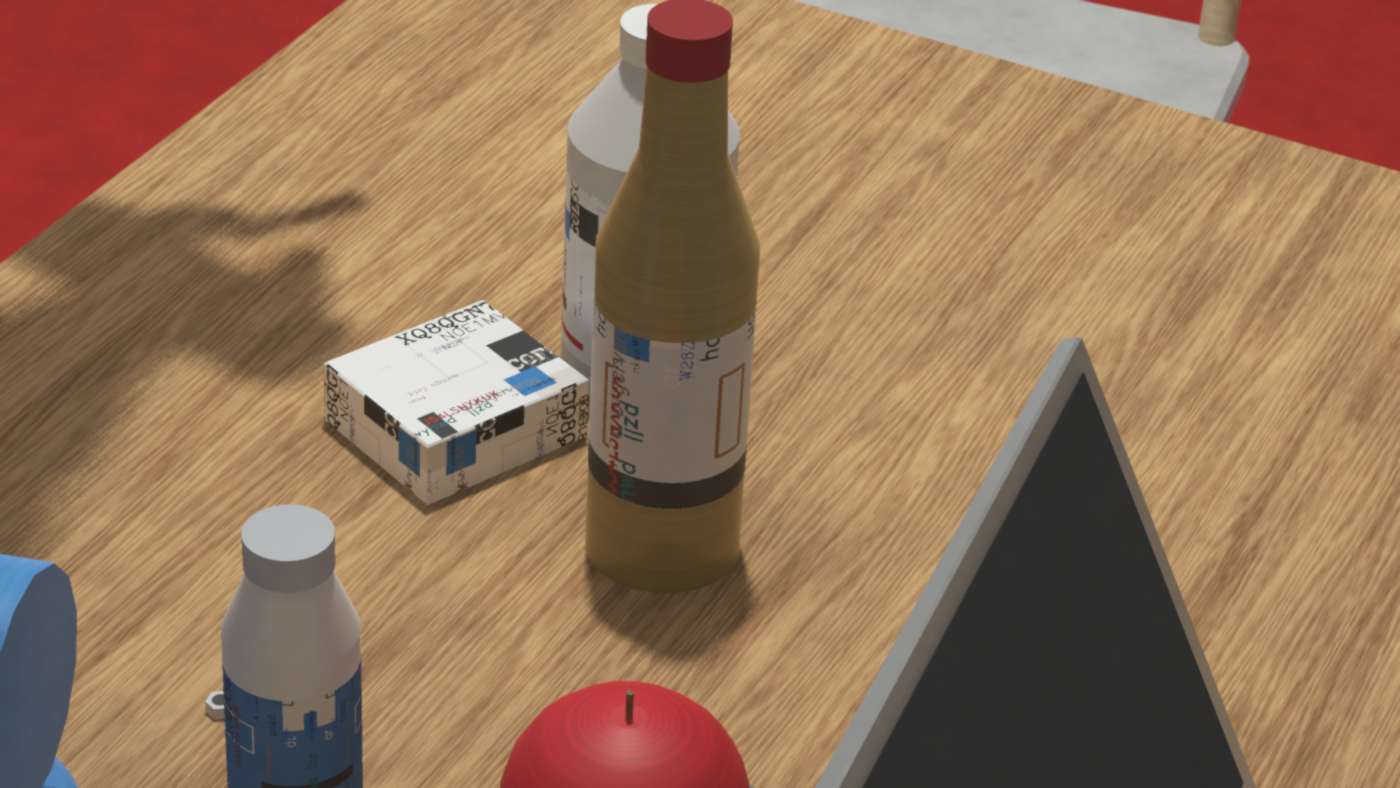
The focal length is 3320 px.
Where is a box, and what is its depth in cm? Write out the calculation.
Pixel: (455, 401)
Endpoints: (353, 443), (556, 356)
Size in the image = sqrt((556 - 353)**2 + (443 - 356)**2) = 221 px
Physical size ~ 8.8 cm
Depth = focal length * physical size / size in the image = 3320 * 8.8 / 221 = 132.2 cm
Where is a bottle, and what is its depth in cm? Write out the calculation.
Pixel: (673, 325)
Endpoints: (594, 292), (756, 299)
Size in the image = sqrt((756 - 594)**2 + (299 - 292)**2) = 162 px
Physical size ~ 5.9 cm
Depth = focal length * physical size / size in the image = 3320 * 5.9 / 162 = 120.9 cm
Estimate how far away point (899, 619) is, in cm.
125.8
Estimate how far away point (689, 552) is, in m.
1.255
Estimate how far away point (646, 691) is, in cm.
110.0
